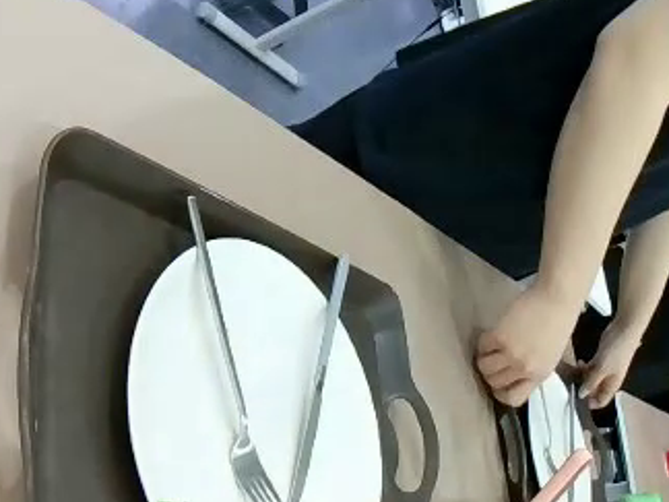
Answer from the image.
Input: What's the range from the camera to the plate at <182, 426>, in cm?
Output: 42.4 centimetres.
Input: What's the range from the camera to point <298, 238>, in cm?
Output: 56.4 centimetres.
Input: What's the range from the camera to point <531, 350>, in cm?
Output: 79.3 centimetres.
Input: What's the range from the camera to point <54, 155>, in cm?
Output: 39.4 centimetres.
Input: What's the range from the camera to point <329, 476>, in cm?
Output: 52.9 centimetres.
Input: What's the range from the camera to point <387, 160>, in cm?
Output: 89.3 centimetres.
